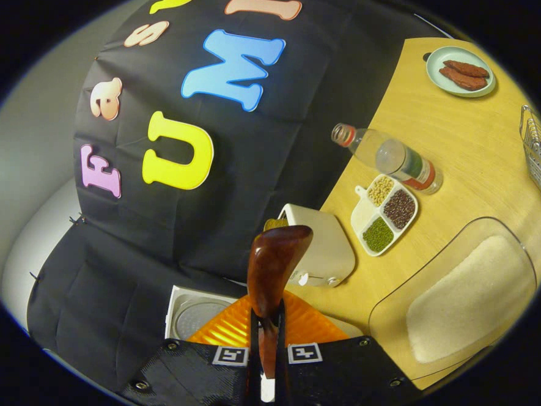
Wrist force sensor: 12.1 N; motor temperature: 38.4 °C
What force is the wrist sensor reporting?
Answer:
The wrist sensor is reporting 12.1 N.
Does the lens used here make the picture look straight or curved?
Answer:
It looks curved, with strong fisheye distortion and dark rounded corners.
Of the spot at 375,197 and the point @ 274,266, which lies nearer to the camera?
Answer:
The point @ 274,266.
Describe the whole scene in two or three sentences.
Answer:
A gripper holds a glossy reddish-brown object above a light wooden table with a bottle, a divided dish of grains or beans, a plate of brownish-red food and a clear tray of white material. Behind the table hangs a black cloth decorated with large colourful letters.
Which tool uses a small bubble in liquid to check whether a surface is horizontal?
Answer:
A spirit level
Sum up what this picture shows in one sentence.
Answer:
It is a wide-angle view from a gripper over a tabletop set with food items and containers, next to a black backdrop with colourful letters.
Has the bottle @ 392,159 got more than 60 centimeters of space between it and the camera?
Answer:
No.
